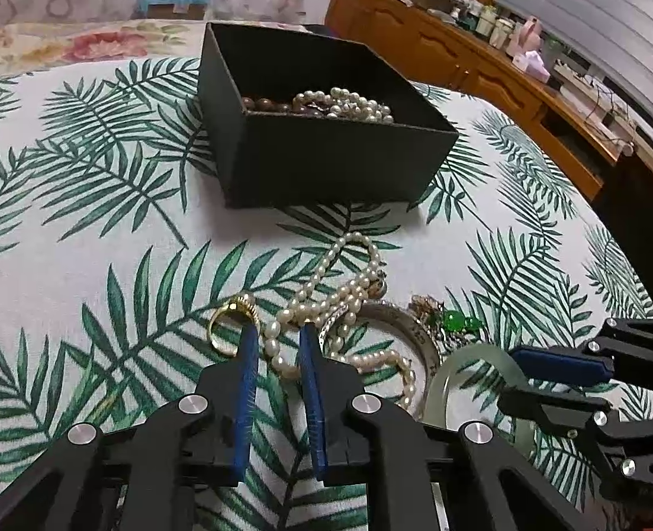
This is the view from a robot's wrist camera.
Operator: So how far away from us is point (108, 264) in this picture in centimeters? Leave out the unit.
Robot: 13.6
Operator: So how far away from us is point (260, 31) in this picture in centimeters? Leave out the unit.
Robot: 21.2
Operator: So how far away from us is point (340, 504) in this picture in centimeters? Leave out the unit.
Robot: 11.2
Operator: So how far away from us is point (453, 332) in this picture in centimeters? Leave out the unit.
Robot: 17.5
